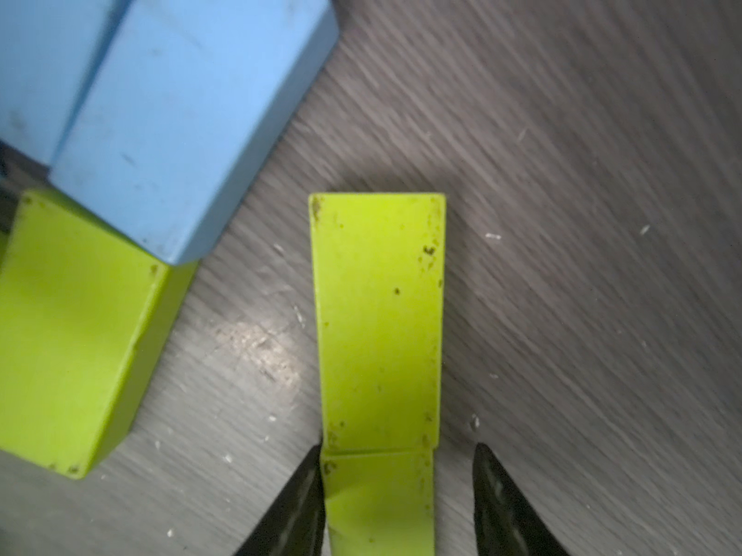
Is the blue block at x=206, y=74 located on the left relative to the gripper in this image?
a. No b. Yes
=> b.
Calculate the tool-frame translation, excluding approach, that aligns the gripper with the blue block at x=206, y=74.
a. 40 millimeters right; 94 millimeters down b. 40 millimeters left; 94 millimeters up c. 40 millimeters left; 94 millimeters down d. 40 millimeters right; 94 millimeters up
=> b.
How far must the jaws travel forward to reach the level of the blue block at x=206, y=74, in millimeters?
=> 8 millimeters.
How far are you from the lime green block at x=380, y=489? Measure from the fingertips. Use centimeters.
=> 1.7 centimeters.
